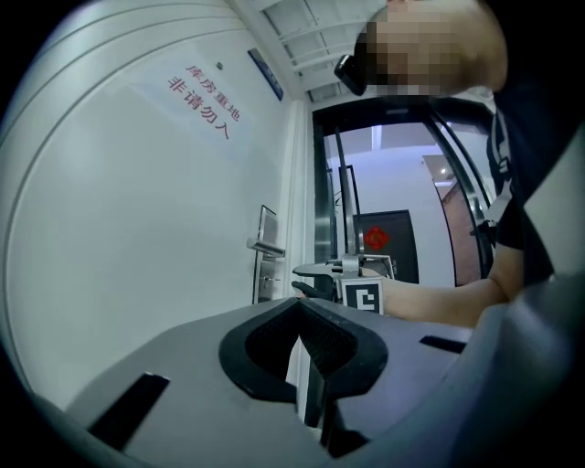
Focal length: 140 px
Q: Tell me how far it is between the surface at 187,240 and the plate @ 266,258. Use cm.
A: ~21.0 centimeters
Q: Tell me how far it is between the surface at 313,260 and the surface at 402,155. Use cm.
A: ~492.9 centimeters
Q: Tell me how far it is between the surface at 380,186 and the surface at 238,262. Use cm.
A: ~424.3 centimeters
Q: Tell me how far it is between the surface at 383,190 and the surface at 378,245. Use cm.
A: ~154.1 centimeters
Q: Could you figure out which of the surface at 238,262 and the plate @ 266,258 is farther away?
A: The plate @ 266,258
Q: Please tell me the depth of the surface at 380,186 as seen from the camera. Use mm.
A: ~3377 millimeters
